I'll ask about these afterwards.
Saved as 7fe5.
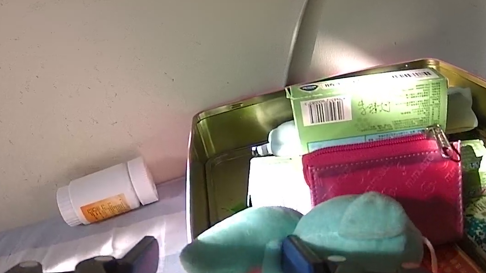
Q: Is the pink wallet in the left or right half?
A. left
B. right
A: B
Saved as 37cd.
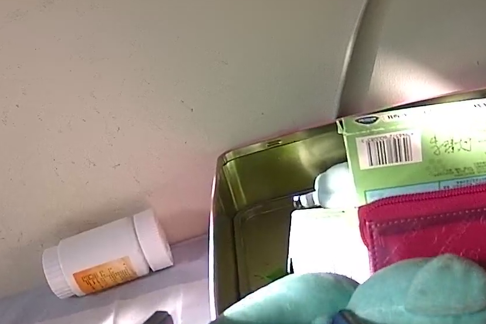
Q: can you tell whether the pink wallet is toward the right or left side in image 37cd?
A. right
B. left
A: A
